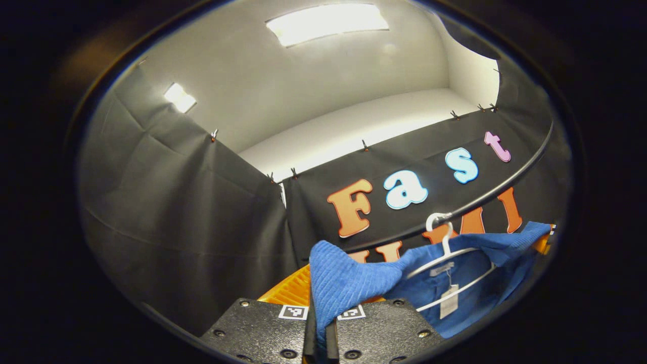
1. Determine whether the point at (297, 114) is positioned at a distance of less than 4.6 m from the camera.
yep
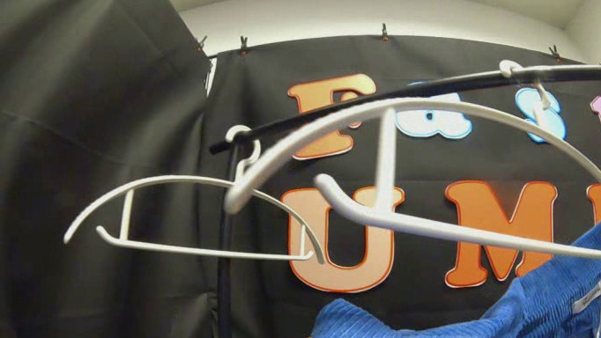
2. Determine whether the point at (180, 333) is positioned at a distance of less than 0.81 m from the camera.
yep
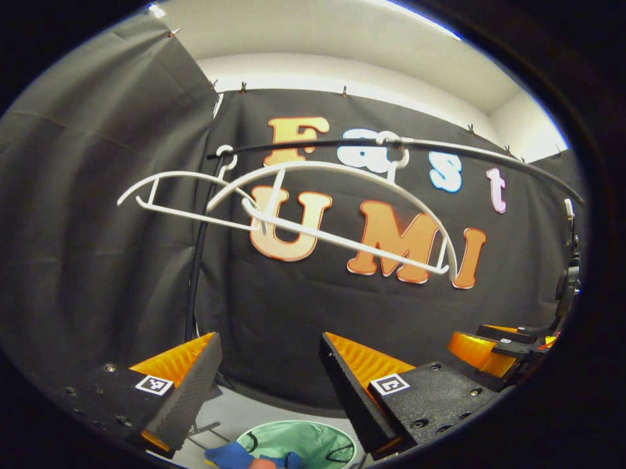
3. Determine whether the black cloth wall at (281, 306) is positioned at a distance of less than 1.5 m from the camera.
yep
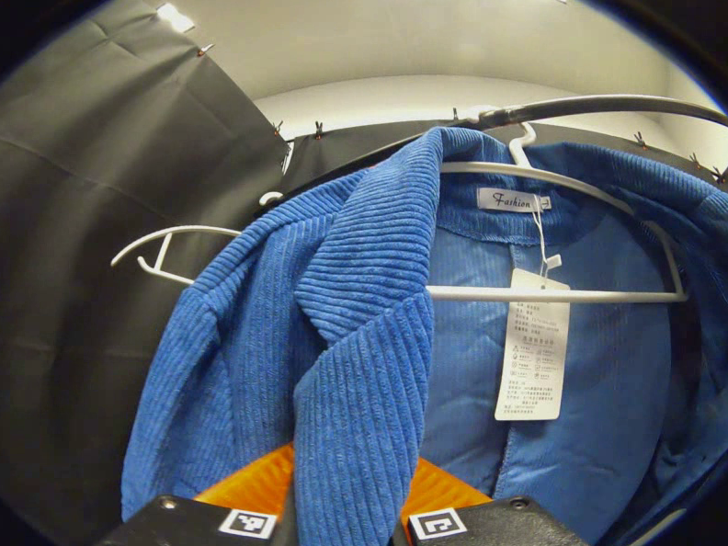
4. Determine whether the point at (329, 139) is positioned at a distance of less than 2.5 m from the camera.
yep
